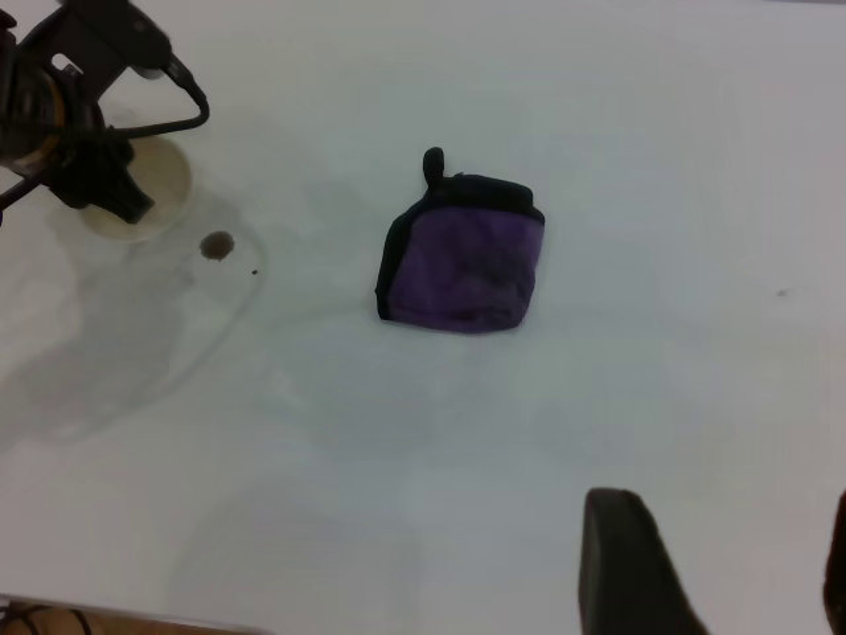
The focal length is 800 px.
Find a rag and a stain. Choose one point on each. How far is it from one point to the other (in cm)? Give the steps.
Rag: pixel (461, 265), depth: about 55.0 cm
Stain: pixel (217, 245), depth: about 59.3 cm
Gap in the image plane: about 17.8 cm
Depth gap = 59.3 - 55.0 = 4.3 cm
Total distance = sqrt(gap in the image plane^2 + depth gap^2) = sqrt(17.8^2 + 4.3^2) = 18.3 cm
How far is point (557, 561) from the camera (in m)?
0.458
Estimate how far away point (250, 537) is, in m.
0.477
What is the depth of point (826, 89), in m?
0.633
